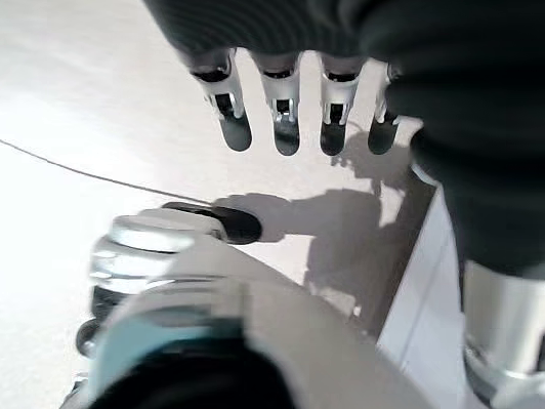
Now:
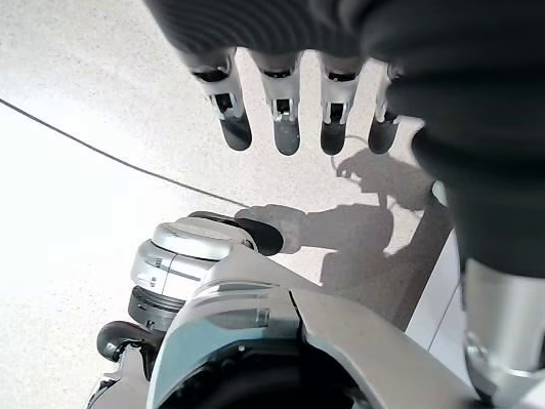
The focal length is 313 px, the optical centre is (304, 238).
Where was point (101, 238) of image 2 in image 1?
[71, 235]
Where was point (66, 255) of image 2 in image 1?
[35, 255]
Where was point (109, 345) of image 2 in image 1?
[87, 344]
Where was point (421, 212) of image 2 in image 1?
[404, 192]
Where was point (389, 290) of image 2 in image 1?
[376, 273]
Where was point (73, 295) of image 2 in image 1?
[46, 296]
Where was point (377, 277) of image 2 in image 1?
[363, 260]
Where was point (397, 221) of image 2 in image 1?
[385, 204]
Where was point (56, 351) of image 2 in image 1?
[35, 353]
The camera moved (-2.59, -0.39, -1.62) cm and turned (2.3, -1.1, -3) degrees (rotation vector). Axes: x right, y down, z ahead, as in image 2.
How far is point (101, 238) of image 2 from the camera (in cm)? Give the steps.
In image 1: (71, 235)
Lens distortion: too large to triangulate
Depth by eye: about 58.1 cm
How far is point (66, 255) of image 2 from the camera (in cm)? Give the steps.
In image 1: (35, 255)
Lens distortion: too large to triangulate
Depth by eye: about 57.0 cm
